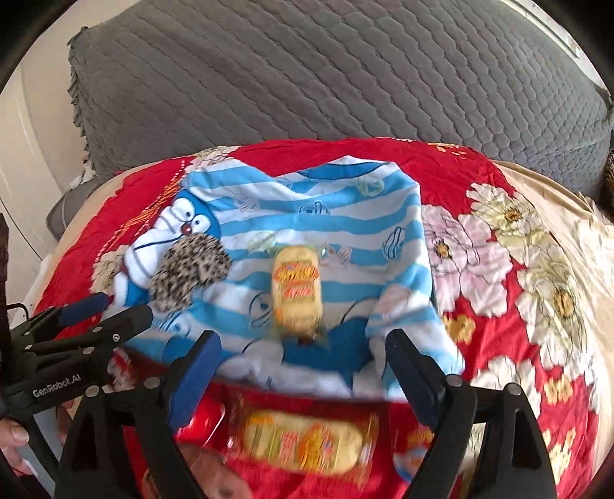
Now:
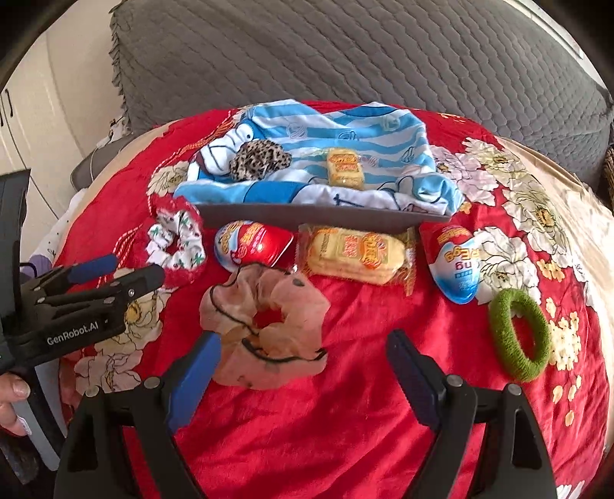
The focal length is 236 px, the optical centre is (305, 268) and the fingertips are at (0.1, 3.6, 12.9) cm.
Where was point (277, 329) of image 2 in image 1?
out of view
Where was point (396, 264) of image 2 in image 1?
[346, 466]
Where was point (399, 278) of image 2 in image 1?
[350, 473]
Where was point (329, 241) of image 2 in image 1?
[261, 437]
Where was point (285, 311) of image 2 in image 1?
out of view
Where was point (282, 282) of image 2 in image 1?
[208, 487]
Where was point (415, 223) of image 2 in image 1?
[381, 405]
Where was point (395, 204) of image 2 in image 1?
[351, 395]
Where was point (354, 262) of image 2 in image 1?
[291, 467]
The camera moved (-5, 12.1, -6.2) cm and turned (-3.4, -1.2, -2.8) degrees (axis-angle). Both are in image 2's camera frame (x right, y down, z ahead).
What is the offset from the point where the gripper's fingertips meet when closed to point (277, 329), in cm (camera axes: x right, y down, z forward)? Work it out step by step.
In image 1: out of view, so can't triangulate
Depth ≈ 13.7 cm
Right of the camera ≈ -1.7 cm
Down from the camera ≈ 3.7 cm
From the fingertips = (right, down, depth) − fingertips = (-1.7, 3.7, 13.7) − (0.1, 3.6, 12.9) = (-1.8, 0.1, 0.8) cm
Between the fingers? maybe
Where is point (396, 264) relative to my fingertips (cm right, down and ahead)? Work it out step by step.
In image 1: (346, 466)
Lens distortion: too large to triangulate
Depth ≈ 17.4 cm
Right of the camera ≈ 7.1 cm
Down from the camera ≈ -0.3 cm
From the fingertips = (right, down, depth) − fingertips = (7.1, -0.3, 17.4) − (0.1, 3.6, 12.9) = (7.0, -3.9, 4.5) cm
Between the fingers? no
